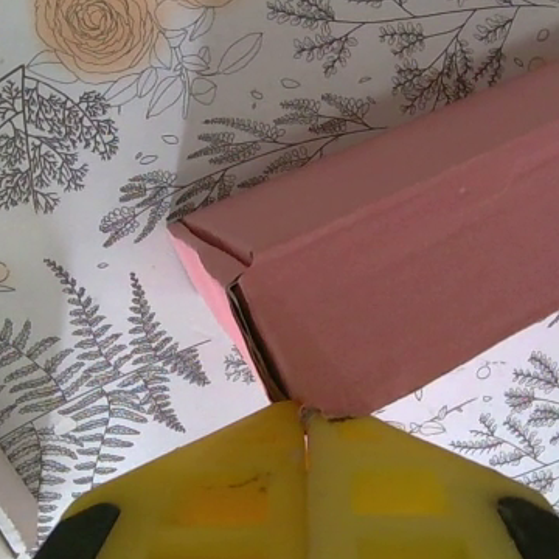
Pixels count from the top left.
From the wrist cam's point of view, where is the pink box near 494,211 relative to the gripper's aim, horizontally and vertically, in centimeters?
3.1 right, 2.7 up
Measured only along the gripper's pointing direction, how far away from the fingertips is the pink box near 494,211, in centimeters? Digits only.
2.3
